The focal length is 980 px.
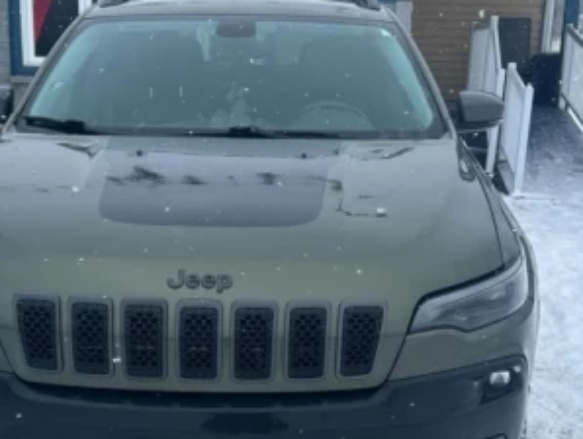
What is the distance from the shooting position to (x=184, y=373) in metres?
2.57

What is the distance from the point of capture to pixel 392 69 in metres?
4.30

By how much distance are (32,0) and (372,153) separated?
30.0ft

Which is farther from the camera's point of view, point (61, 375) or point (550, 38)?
point (550, 38)

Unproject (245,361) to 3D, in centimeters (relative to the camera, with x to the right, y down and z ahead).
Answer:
(-12, 38, 258)

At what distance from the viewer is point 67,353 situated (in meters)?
2.60

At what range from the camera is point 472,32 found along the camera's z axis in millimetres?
14727

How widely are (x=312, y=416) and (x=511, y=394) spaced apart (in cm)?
61

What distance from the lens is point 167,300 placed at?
2.58 meters

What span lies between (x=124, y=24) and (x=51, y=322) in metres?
2.24

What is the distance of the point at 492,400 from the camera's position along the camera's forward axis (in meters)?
2.73

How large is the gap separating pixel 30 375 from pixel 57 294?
0.24 metres

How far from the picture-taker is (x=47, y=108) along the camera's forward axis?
4029 mm

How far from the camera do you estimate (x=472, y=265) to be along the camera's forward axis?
2.82m

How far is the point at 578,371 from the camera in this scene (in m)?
4.96

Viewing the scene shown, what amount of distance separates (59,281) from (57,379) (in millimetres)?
268

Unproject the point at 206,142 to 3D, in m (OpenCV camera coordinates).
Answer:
(-0.32, -0.28, 3.64)

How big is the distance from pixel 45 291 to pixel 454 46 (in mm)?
14291

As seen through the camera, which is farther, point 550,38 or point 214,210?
point 550,38

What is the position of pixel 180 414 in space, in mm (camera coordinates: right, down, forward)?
(-293, 516, 2544)
